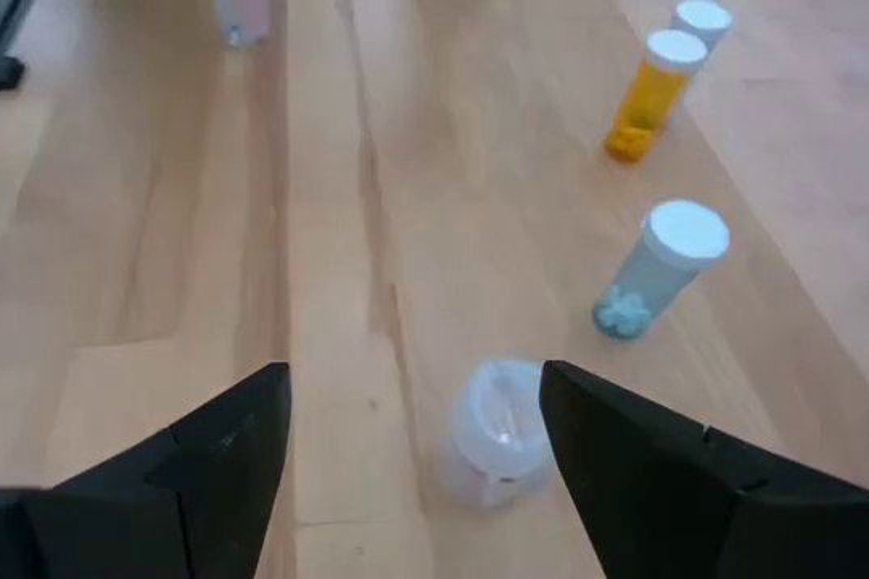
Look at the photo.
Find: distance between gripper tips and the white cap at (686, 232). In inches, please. 4.9 in
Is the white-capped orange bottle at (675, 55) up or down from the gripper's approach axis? up
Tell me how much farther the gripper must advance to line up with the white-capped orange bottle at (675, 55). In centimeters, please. 16.0 cm
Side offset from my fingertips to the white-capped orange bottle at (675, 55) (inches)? 5.1 in right
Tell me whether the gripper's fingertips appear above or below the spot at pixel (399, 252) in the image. below
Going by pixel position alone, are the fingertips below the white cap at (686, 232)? yes
